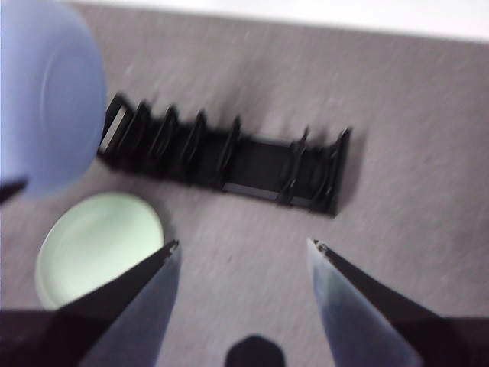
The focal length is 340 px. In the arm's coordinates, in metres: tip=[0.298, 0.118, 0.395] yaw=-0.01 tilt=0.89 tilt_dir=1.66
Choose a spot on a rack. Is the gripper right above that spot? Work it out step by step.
Rack: pixel (225, 158)
Where the gripper would land: (283, 340)
Error right in the picture: about -0.084 m
Error up in the picture: about 0.269 m
Picture right, in the arm's axes = (cos(yaw), sin(yaw)) = (cos(-0.01), sin(-0.01)) = (1.000, -0.010)
Picture up, in the arm's axes = (-sin(yaw), cos(yaw)) = (0.010, 1.000)
Move = error right * picture right + error up * picture up = -0.084 * (1.000, -0.010) + 0.269 * (0.010, 1.000) = (-0.081, 0.270) m
Target = tip + move = (0.298, 0.118) + (-0.081, 0.270) = (0.217, 0.388) m
Distance to move = sqrt((-0.081)^2 + 0.270^2) = 0.282 m
Lined up (within 0.02 m)? 0.282 >= 0.02, so no
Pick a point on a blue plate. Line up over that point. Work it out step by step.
Blue plate: pixel (46, 95)
Where the gripper would land: (283, 340)
Error right in the picture: about -0.209 m
Error up in the picture: about 0.192 m
Picture right, in the arm's axes = (cos(yaw), sin(yaw)) = (cos(-0.01), sin(-0.01)) = (1.000, -0.010)
Picture up, in the arm's axes = (-sin(yaw), cos(yaw)) = (0.010, 1.000)
Move = error right * picture right + error up * picture up = -0.209 * (1.000, -0.010) + 0.192 * (0.010, 1.000) = (-0.207, 0.194) m
Target = tip + move = (0.298, 0.118) + (-0.207, 0.194) = (0.091, 0.312) m
Distance to move = sqrt((-0.207)^2 + 0.194^2) = 0.284 m
Lined up to begin with (within 0.02 m)? 0.284 >= 0.02, so no
